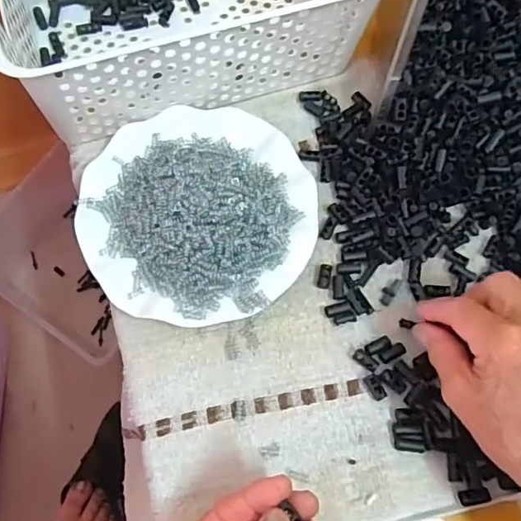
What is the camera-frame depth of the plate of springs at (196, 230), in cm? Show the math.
Opposite edges: (73, 217), (318, 217)
Physical size parallel to the image plane ≈ 18.7 cm
Size in pixels = 318 − 73 = 245 px
Focal length ≈ 520 px
Depth = focal length × physical size ÷ size in pixels = 520 × 18.7 ÷ 245 = 39.7 cm
